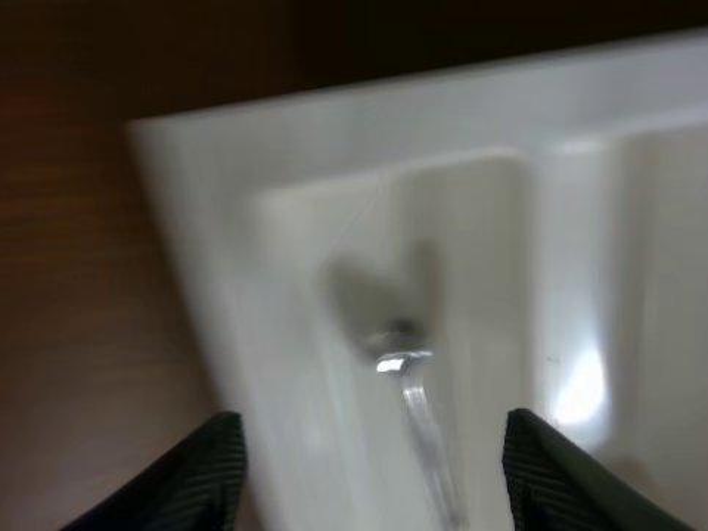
[request] if the hand moves 20 cm straight ahead, does it still fall short of the metal spoon at [397, 347]
[reply] no
[request] how much do we shift the wrist sideways to center the fingers on the metal spoon at [397, 347]
[reply] 0.9 cm to the right
